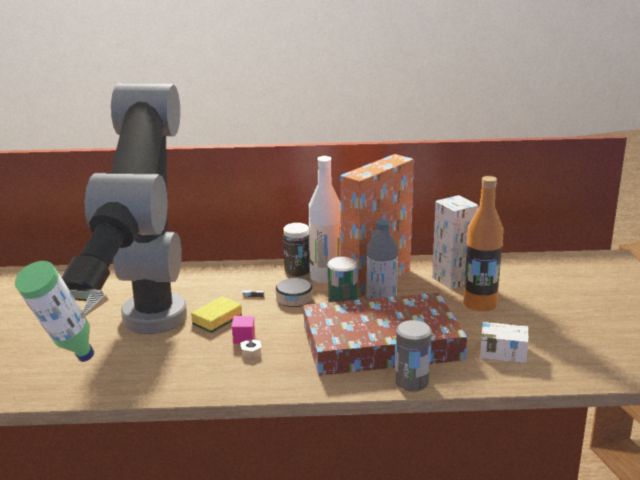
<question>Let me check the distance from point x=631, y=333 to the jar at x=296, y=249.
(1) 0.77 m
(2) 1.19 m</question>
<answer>1</answer>
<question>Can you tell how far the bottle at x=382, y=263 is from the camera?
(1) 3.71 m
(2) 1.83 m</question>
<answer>2</answer>
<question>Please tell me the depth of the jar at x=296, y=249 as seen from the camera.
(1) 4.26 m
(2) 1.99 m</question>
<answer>2</answer>
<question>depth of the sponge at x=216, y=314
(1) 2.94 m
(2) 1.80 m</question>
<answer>2</answer>
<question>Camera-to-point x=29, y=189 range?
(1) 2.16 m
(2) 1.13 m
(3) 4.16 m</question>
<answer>1</answer>
